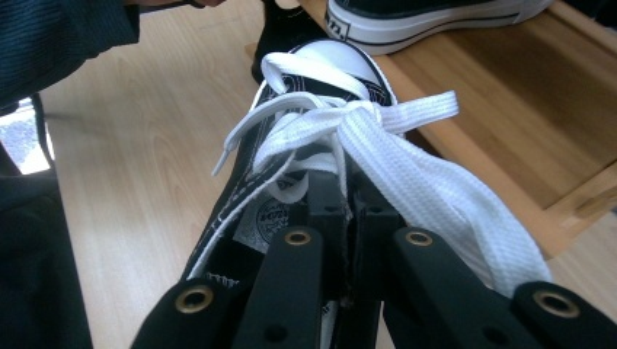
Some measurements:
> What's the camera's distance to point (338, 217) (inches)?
~3.2in
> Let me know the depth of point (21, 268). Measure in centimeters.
~34.8cm
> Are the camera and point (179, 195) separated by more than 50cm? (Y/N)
N
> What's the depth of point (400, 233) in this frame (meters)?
~0.075m
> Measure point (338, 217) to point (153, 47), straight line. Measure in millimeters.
~567mm
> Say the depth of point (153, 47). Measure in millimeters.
~527mm
